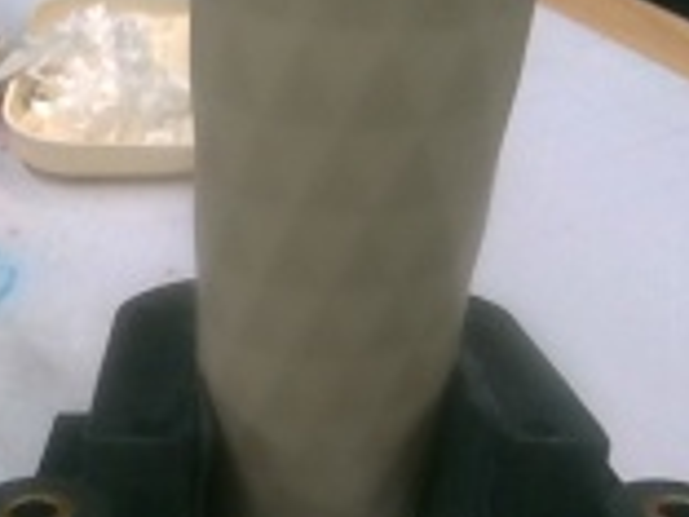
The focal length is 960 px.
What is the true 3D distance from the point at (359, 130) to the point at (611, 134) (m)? 0.439 m
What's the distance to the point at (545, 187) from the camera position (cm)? 44.6 cm
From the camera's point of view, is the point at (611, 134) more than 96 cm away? no
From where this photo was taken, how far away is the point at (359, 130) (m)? 0.069 m
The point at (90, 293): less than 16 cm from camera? no
